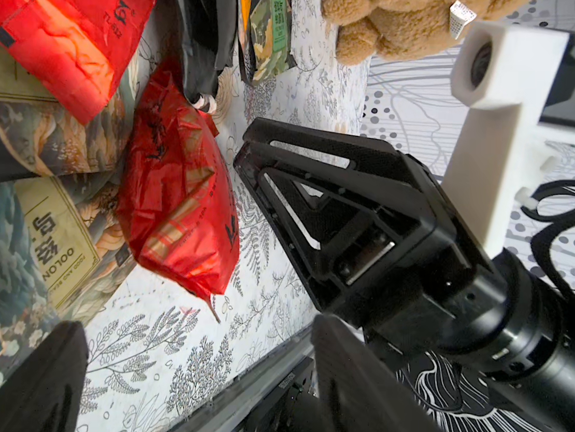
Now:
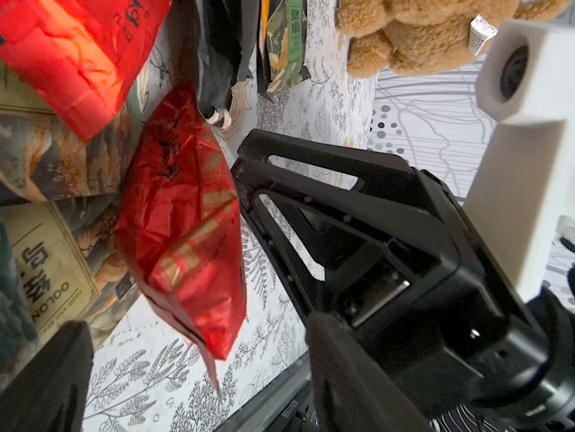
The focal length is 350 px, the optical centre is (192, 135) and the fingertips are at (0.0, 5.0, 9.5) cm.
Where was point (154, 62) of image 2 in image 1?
[143, 55]
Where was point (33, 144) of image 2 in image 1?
[40, 128]
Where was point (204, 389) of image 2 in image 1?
[201, 354]
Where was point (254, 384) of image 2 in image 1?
[250, 354]
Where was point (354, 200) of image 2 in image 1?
[347, 176]
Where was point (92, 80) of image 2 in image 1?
[88, 71]
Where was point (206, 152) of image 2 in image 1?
[187, 132]
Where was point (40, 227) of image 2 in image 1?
[48, 200]
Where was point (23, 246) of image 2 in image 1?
[34, 215]
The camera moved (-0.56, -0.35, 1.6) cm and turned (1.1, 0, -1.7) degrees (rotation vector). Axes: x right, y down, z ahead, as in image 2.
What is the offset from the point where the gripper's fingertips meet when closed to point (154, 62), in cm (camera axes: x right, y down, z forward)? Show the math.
In image 1: (143, 55)
Lens distortion: small
With the camera's turn undone = (143, 55) rotated by (-1.1, 0, 1.7) degrees = (145, 61)
Disparity in x = 145 − 154 = -9 px, too small to triangulate
Depth by eye ≈ 13.3 cm
Right of the camera ≈ -1.5 cm
Down from the camera ≈ -2.6 cm
From the fingertips = (right, down, depth) − fingertips = (-1.5, -2.6, 13.3) − (0.0, 5.0, 9.5) = (-1.5, -7.6, 3.8) cm
Between the fingers? no
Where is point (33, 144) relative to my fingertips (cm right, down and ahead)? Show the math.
In image 1: (40, 128)
Lens distortion: small, but non-square pixels can throw off triangulation
Depth by eye ≈ 8.4 cm
Right of the camera = (x − centre x) × depth ÷ focal length = (33 − 192) × 8.4 ÷ 350 = -3.8 cm
Down from the camera = (y − centre y) × depth ÷ focal length = (144 − 135) × 8.4 ÷ 350 = 0.2 cm
From the fingertips = (right, down, depth) − fingertips = (-3.8, 0.2, 8.4) − (0.0, 5.0, 9.5) = (-3.8, -4.8, -1.1) cm
Between the fingers? no
